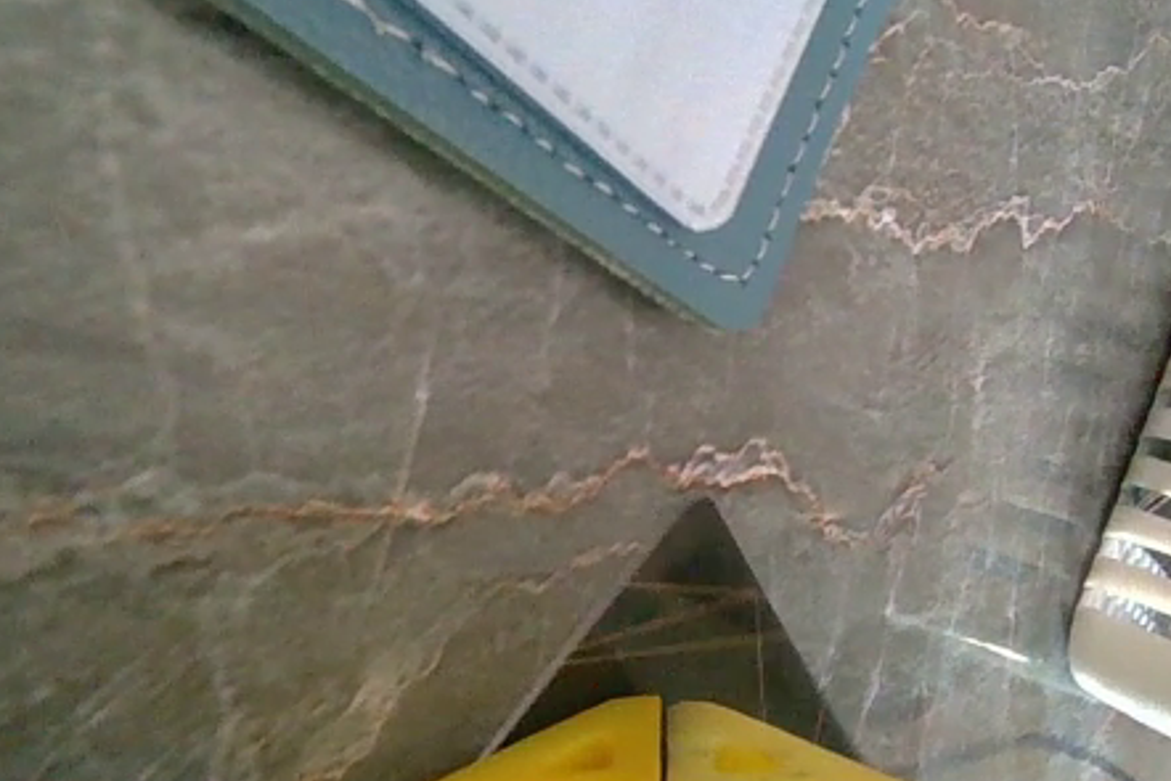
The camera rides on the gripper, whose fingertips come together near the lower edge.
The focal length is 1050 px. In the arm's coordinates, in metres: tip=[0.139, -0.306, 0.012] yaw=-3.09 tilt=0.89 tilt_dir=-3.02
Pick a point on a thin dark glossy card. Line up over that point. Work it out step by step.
Thin dark glossy card: at (684, 604)
Going straight down, the gripper lands at: (649, 738)
Error right in the image ≈ 0.006 m
Error up in the image ≈ 0.012 m
Image right, in the arm's axes = (cos(yaw), sin(yaw)) = (cos(-3.09), sin(-3.09)) = (-0.999, -0.052)
Image up, in the arm's axes = (-sin(yaw), cos(yaw)) = (0.052, -0.999)
Move = error right * image right + error up * image up = 0.006 * (-0.999, -0.052) + 0.012 * (0.052, -0.999) = (-0.005, -0.012) m
Target = tip + move = (0.139, -0.306) + (-0.005, -0.012) = (0.134, -0.318) m
Distance to move = sqrt((-0.005)^2 + (-0.012)^2) = 0.013 m
Already lined up (within 0.02 m)? 0.013 < 0.02, so yes
